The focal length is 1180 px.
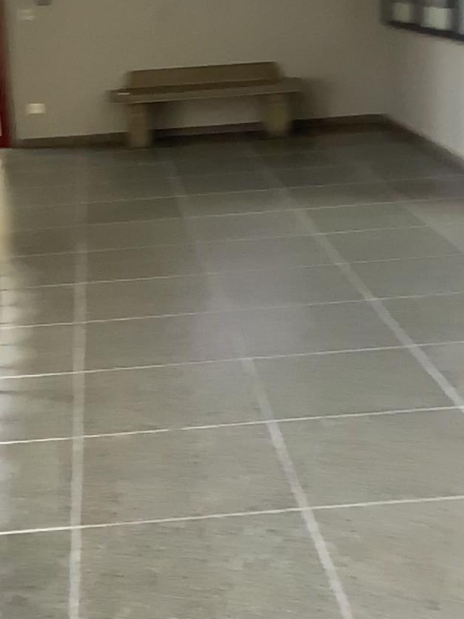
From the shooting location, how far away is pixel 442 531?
3.35 m

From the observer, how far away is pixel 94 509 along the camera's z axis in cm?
356

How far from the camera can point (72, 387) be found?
4.49 metres

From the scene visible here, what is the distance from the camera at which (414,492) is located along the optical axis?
11.8 feet

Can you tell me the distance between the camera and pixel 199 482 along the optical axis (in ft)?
12.2
